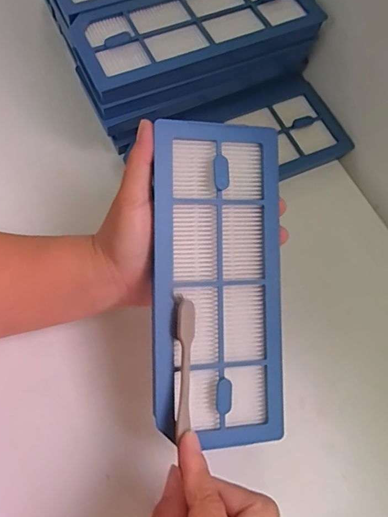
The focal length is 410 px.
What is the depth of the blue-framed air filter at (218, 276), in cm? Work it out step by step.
Edge pixels: (213, 122), (220, 448)
True span ≈ 21.1 cm
Span in pixels = √((220 - 213)² + (448 - 122)²) = 326 px
Depth = focal length · true span / span in pixels = 410 · 21.1 / 326 = 26.5 cm
